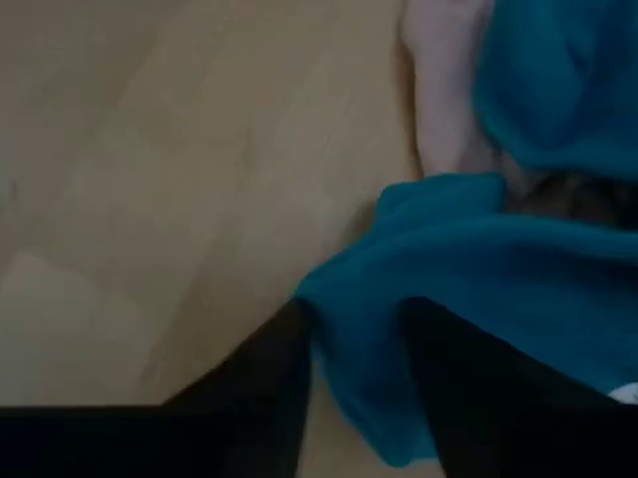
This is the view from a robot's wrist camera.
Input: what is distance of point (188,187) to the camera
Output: ~116 millimeters.
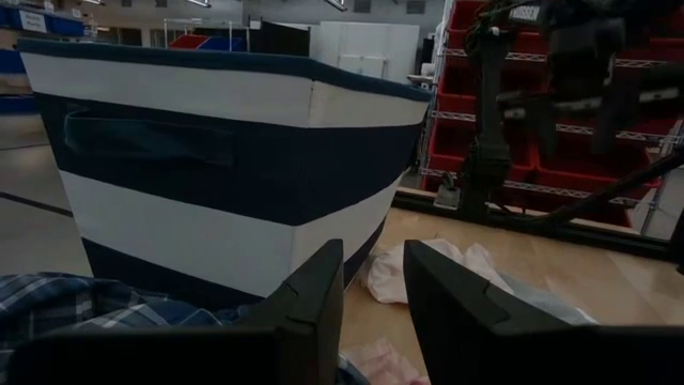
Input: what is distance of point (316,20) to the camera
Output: ~4437 millimeters.
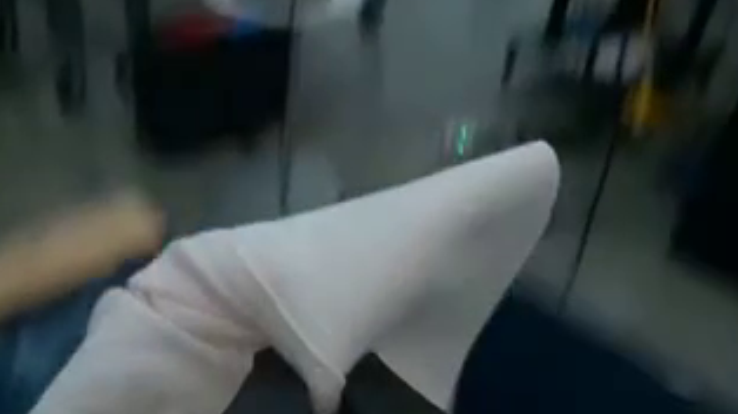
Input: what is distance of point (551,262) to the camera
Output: ~2152 millimeters.
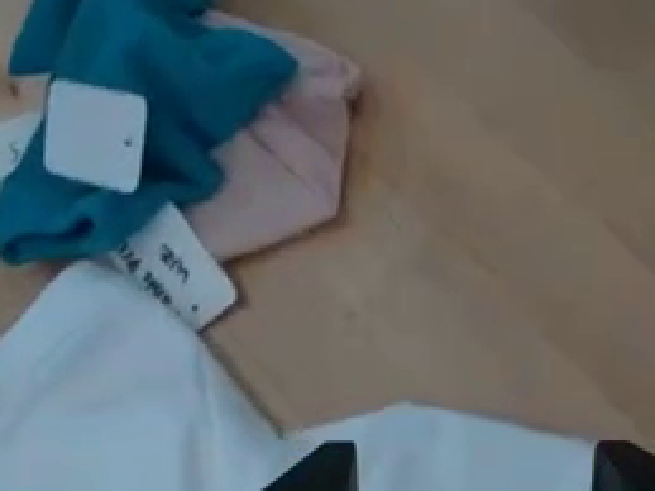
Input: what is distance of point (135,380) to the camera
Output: ~304 millimeters.
